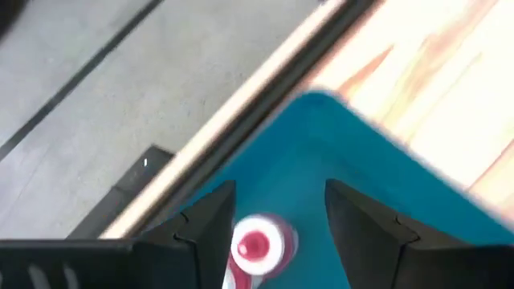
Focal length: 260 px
aligned with the red food coloring bottle at (x=257, y=244) within 0.8 inches? (yes/no) No.
